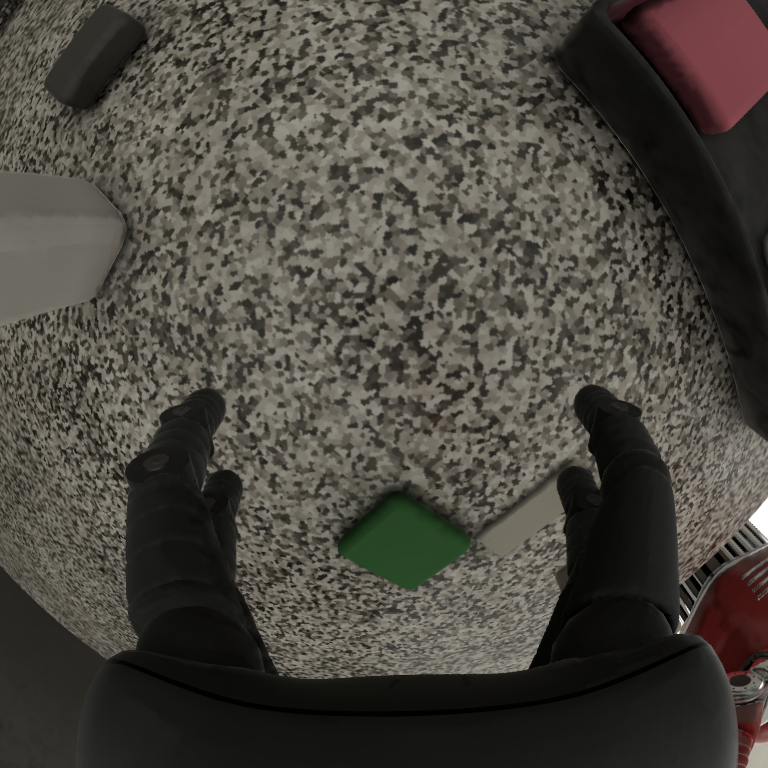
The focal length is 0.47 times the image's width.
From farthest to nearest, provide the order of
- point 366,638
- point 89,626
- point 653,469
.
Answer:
1. point 89,626
2. point 366,638
3. point 653,469

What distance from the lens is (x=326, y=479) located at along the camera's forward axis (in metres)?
0.233

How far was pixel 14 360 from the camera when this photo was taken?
21.0cm

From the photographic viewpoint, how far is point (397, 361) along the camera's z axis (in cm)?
20.4

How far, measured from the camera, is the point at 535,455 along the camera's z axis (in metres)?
0.223

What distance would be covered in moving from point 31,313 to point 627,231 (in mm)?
346

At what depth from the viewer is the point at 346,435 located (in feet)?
0.725

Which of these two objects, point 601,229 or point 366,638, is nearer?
point 601,229

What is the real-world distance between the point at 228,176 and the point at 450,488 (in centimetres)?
23.8

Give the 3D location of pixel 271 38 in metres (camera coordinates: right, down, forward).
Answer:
(-0.066, -0.204, 0.137)

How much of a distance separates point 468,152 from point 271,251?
0.395 ft

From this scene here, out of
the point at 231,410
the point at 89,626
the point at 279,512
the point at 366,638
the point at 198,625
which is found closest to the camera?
the point at 198,625

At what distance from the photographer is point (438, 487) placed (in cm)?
23.3

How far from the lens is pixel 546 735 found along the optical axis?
1.8 centimetres

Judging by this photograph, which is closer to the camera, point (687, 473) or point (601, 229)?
point (601, 229)

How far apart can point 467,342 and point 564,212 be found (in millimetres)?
96

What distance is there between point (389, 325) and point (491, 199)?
9.0 centimetres

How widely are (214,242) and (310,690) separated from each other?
0.212m

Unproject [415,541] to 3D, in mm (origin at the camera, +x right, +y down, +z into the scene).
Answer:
(21, 106, 227)

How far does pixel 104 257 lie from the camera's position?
16.1cm

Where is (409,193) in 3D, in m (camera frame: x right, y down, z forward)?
(0.013, -0.100, 0.173)

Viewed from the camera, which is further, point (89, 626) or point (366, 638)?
point (89, 626)

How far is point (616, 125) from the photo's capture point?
139 mm
